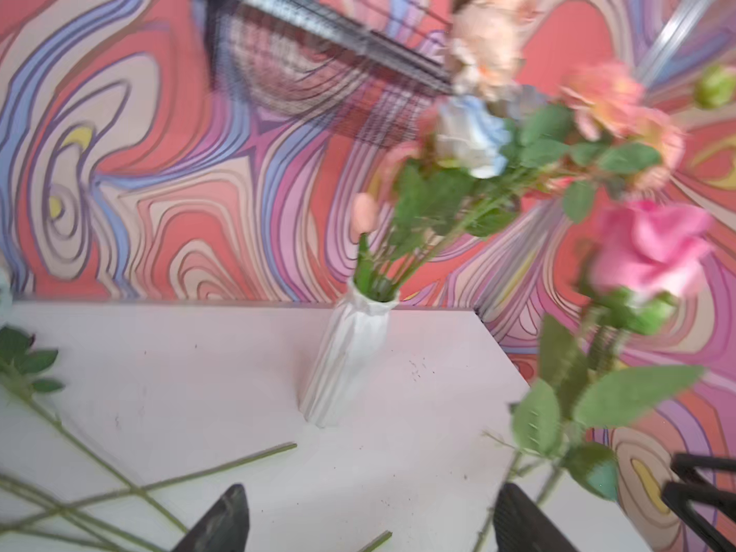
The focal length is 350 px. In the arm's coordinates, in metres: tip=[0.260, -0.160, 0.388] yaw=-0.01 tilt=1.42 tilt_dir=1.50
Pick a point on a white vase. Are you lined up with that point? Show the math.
White vase: at (354, 339)
Where the gripper would land, going straight down: below the picture
Offset right in the picture ≈ 0.052 m
Offset up in the picture ≈ 0.285 m
Picture right, in the arm's axes = (cos(yaw), sin(yaw)) = (cos(-0.01), sin(-0.01)) = (1.000, -0.010)
Picture up, in the arm's axes = (-sin(yaw), cos(yaw)) = (0.010, 1.000)
Move = offset right × picture right + offset up × picture up = 0.052 × (1.000, -0.010) + 0.285 × (0.010, 1.000) = (0.055, 0.284) m
Goal = tip + move = (0.260, -0.160) + (0.055, 0.284) = (0.315, 0.124) m
Length of the move = √(0.055² + 0.284²) = 0.289 m
Lined up (within 0.02 m)? 0.289 ≥ 0.02, so no
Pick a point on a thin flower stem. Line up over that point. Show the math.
Thin flower stem: at (381, 539)
Where the gripper would land, going straight down: below the picture
Offset right in the picture ≈ 0.162 m
Offset up in the picture ≈ 0.153 m
Picture right, in the arm's axes = (cos(yaw), sin(yaw)) = (cos(-0.01), sin(-0.01)) = (1.000, -0.010)
Picture up, in the arm's axes = (-sin(yaw), cos(yaw)) = (0.010, 1.000)
Move = offset right × picture right + offset up × picture up = 0.162 × (1.000, -0.010) + 0.153 × (0.010, 1.000) = (0.164, 0.151) m
Goal = tip + move = (0.260, -0.160) + (0.164, 0.151) = (0.424, -0.009) m
Length of the move = √(0.164² + 0.151²) = 0.223 m
Already lined up (within 0.02 m)? 0.223 ≥ 0.02, so no
